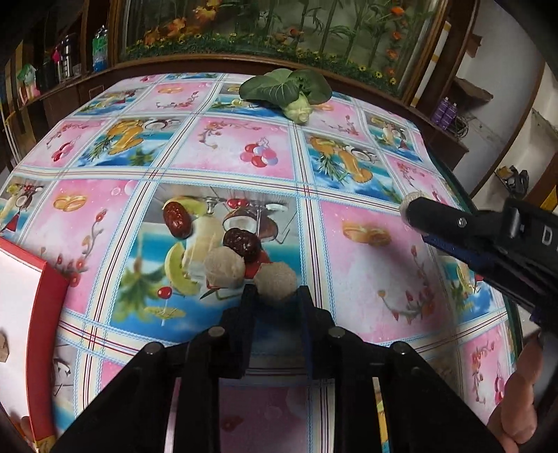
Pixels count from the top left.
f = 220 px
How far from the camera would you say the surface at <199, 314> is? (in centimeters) 10.8 cm
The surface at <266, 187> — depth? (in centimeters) 17.8 cm
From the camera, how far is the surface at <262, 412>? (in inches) 3.2 in
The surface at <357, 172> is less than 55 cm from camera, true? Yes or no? Yes
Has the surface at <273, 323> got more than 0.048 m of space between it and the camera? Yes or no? Yes
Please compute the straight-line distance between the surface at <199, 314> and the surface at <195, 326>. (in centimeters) 0.8 cm
